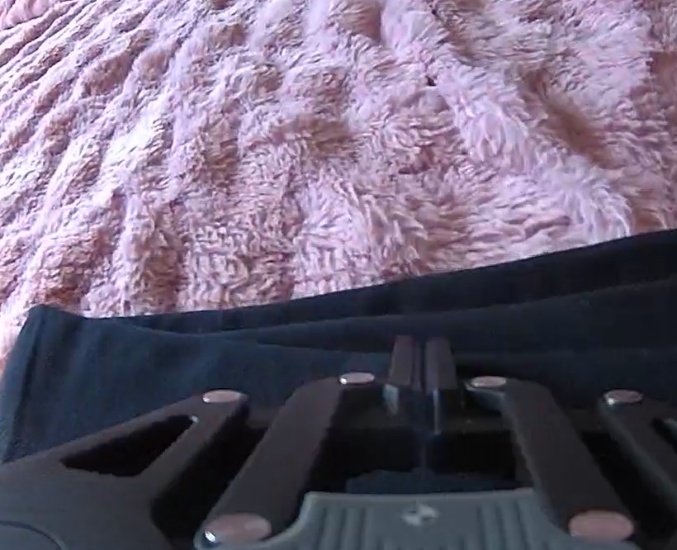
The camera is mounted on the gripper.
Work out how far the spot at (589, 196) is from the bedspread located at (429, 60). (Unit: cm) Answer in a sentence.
The Euclidean distance from the spot at (589, 196) to the bedspread located at (429, 60) measures 14.3 cm.
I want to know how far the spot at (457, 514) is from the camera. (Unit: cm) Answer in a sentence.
The spot at (457, 514) lies at roughly 6.4 cm from the camera.
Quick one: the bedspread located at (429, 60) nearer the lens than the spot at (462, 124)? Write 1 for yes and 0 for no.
0
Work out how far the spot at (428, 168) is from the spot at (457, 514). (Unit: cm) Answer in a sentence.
The 3D distance between the spot at (428, 168) and the spot at (457, 514) comes to 19.4 cm.
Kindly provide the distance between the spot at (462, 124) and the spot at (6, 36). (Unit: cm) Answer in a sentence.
Between the spot at (462, 124) and the spot at (6, 36), the distance is 113.8 cm.
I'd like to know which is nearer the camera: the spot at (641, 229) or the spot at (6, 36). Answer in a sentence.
The nearer to the camera, of the spot at (641, 229) and the spot at (6, 36), is the spot at (641, 229).
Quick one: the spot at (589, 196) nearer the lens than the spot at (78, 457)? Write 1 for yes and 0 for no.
0
